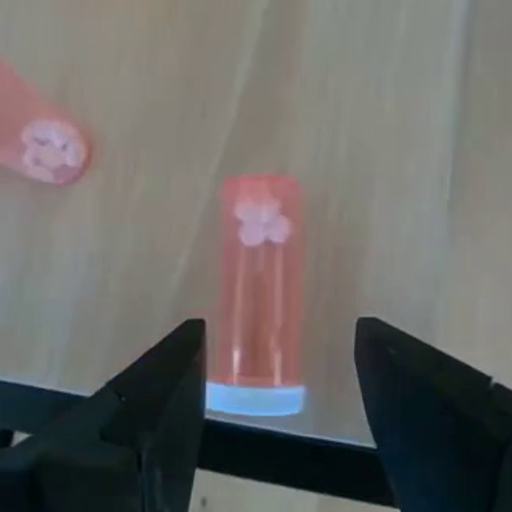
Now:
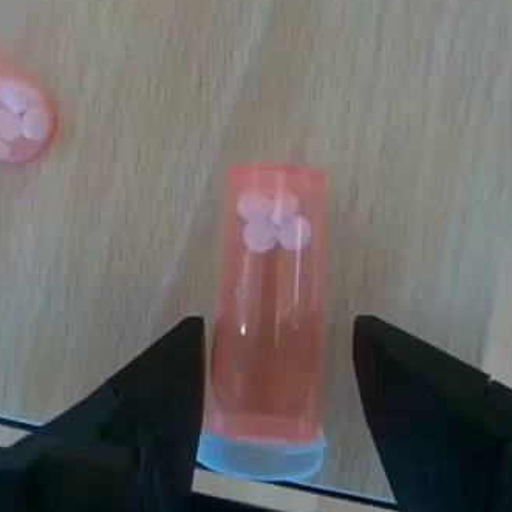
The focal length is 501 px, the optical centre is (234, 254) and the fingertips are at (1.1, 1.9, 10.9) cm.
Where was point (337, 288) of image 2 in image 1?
[313, 272]
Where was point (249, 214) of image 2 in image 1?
[243, 215]
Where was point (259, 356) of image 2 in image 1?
[250, 328]
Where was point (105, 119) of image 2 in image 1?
[128, 144]
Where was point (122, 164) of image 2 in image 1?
[141, 182]
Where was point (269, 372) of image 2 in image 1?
[259, 340]
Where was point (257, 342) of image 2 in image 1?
[249, 318]
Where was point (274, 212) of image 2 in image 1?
[262, 213]
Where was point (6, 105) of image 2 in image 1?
[51, 141]
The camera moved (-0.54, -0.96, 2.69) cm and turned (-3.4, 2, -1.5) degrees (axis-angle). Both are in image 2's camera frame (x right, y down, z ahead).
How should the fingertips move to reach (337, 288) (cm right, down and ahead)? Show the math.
In image 1: (313, 272)
Lens distortion: small
Without the rotation = (313, 272) rotated by (3.4, -2, 1.5) degrees = (295, 244)
Parallax in y = 244 - 288 = -44 px
Pixels from centre = 244 - 254 = -10 px
Depth = (focal length * move down - pixels from centre * move ahead) / parallax = (501 * (-0.96) - (-10) * 2.69) / (-44) = (-480.96 - (-26.9)) / (-44) = -454.06 / (-44) = 10.3 cm
Right of the camera = (x - centre x) * depth / focal length = (337 - 234) * 10.3 / 501 = 2.1 cm
Down from the camera = (y - centre y) * depth / focal length = (288 - 254) * 10.3 / 501 = 0.7 cm
From the fingertips = (right, down, depth) - fingertips = (2.1, 0.7, 10.3) - (1.1, 1.9, 10.9) = (1.0, -1.2, -0.6) cm
Would the fingertips close on that exact spot? maybe
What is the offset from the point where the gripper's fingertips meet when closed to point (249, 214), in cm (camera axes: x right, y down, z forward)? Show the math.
In image 1: (243, 215)
Lens distortion: small
Without the rotation = (243, 215) rotated by (3.4, -2, 1.5) degrees = (227, 185)
Parallax in y = 185 - 214 = -29 px
Pixels from centre = 185 - 254 = -69 px
Depth = (focal length * move down - pixels from centre * move ahead) / parallax = (501 * (-0.96) - (-69) * 2.69) / (-29) = (-480.96 - (-185.61)) / (-29) = -295.35 / (-29) = 10.2 cm
Right of the camera = (x - centre x) * depth / focal length = (249 - 234) * 10.2 / 501 = 0.3 cm
Down from the camera = (y - centre y) * depth / focal length = (214 - 254) * 10.2 / 501 = -0.8 cm
From the fingertips = (right, down, depth) - fingertips = (0.3, -0.8, 10.2) - (1.1, 1.9, 10.9) = (-0.8, -2.7, -0.7) cm
Would the fingertips close on that exact spot? no
